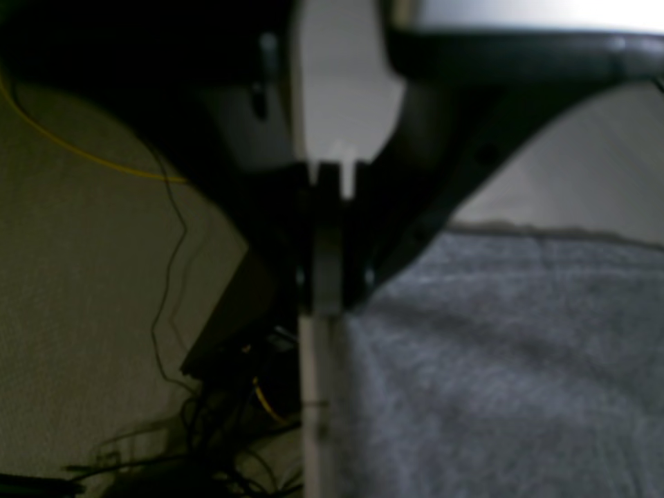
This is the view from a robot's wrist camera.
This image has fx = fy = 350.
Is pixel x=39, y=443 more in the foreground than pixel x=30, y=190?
yes
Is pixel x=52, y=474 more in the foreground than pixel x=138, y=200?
yes
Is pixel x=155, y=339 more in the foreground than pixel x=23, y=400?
no
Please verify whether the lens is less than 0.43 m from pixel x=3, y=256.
no
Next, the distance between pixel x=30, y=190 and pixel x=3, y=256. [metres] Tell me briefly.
approx 0.153 m
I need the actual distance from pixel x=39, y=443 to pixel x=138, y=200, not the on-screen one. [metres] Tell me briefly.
About 0.509 m, straight-line.
